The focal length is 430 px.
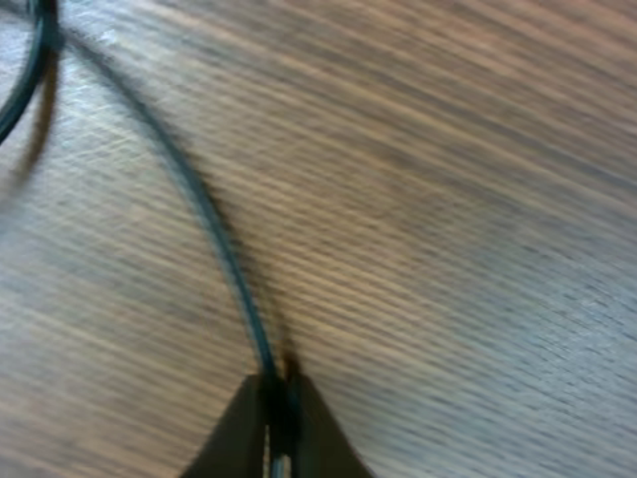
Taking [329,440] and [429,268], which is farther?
[429,268]

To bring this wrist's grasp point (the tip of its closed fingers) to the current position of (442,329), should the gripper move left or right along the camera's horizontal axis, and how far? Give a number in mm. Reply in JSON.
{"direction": "right", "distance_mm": 36}

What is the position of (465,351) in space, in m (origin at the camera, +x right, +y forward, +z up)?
(0.032, 0.097, -0.025)

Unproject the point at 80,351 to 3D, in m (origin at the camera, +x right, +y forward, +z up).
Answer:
(-0.054, 0.093, -0.026)

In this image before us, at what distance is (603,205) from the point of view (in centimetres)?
9.2

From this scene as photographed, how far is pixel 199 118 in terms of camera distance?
0.084m

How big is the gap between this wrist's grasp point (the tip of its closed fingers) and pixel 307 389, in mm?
15

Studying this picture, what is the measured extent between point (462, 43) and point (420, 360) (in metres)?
0.066

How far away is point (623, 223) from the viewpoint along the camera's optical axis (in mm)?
93

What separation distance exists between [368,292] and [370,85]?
1.66 inches

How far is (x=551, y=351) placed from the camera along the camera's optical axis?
98 millimetres

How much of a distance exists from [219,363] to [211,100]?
5.7 centimetres

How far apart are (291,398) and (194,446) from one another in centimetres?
2.8

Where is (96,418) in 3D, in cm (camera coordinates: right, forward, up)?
(-5.3, 9.7, -4.3)

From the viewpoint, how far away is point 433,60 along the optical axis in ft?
0.276

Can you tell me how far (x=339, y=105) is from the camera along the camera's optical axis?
0.279 ft

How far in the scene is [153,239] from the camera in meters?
0.089

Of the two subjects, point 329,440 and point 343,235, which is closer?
point 329,440

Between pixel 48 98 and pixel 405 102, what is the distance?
0.234 ft

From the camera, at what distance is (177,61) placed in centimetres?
8.2

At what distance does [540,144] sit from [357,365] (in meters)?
0.059

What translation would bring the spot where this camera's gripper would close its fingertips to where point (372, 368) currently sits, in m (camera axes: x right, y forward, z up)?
(0.021, 0.003, 0.006)

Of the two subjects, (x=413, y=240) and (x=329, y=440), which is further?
(x=413, y=240)

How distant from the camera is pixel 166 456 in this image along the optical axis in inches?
3.94
